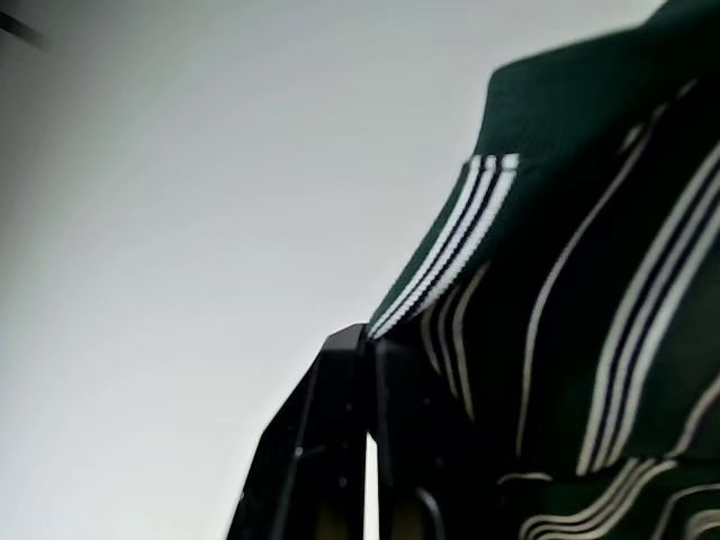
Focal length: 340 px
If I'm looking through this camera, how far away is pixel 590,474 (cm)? 17.5 cm
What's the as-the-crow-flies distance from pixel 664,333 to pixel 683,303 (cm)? 1.7 cm
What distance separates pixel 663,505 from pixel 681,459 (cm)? 2.4 cm
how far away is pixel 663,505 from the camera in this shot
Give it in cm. 16.0 cm
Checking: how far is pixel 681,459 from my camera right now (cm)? 16.1 cm
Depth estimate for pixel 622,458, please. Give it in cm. 17.1 cm
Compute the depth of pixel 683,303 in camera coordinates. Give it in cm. 16.1 cm
